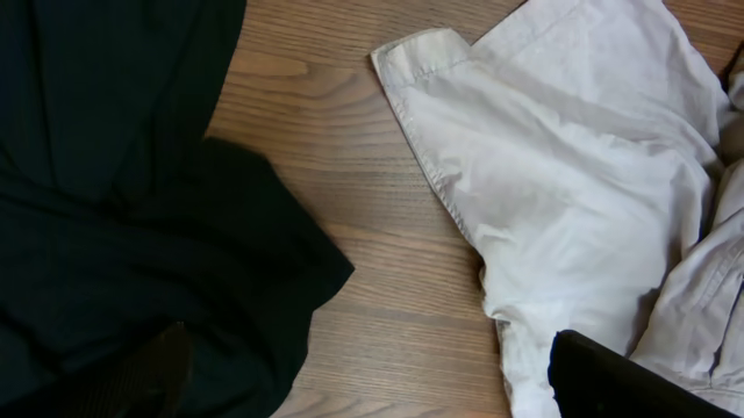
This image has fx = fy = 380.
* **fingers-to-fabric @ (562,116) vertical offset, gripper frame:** up 0.1 inches
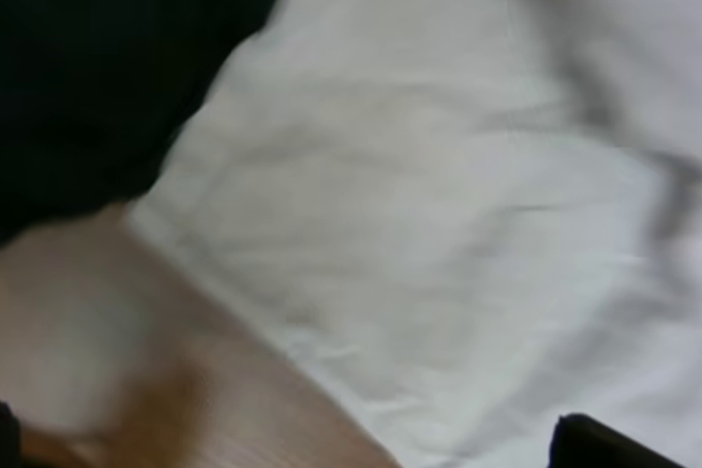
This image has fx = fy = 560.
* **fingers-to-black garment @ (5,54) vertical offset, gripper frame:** up 1.4 inches
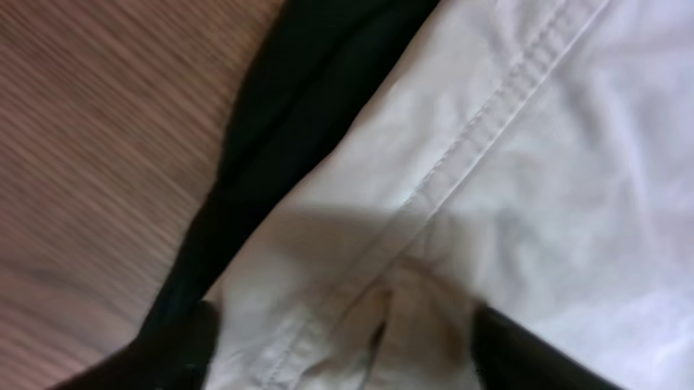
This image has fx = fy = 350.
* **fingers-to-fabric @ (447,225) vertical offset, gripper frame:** up 0.8 inches
